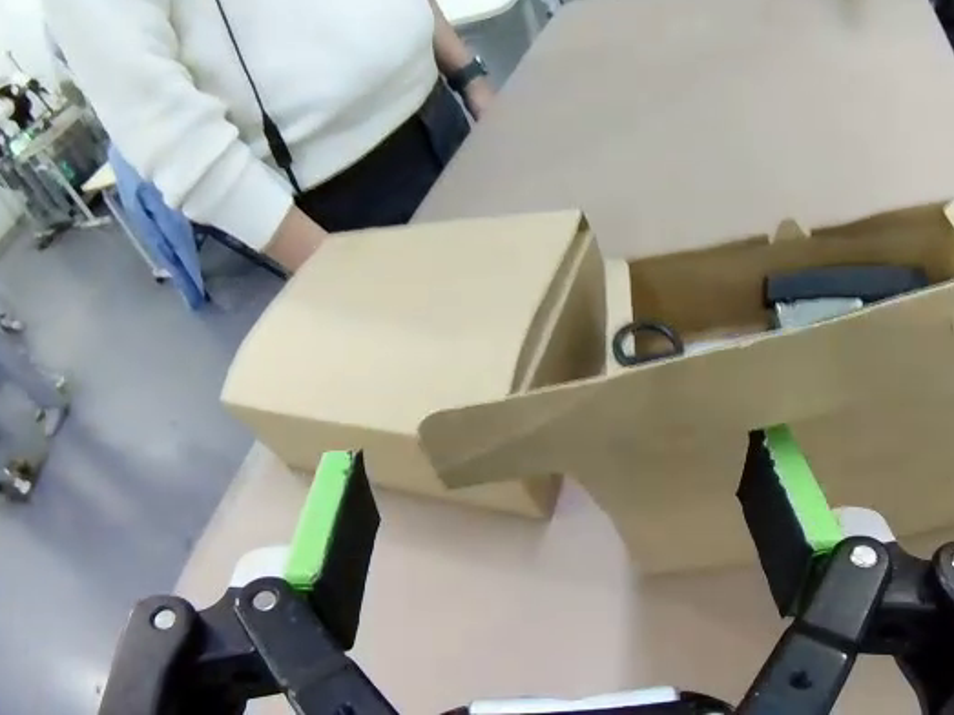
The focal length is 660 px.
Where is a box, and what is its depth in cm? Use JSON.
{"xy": [404, 323], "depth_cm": 42.9}
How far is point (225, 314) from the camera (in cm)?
219.2
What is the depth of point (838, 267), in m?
0.398
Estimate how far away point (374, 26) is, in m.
0.732
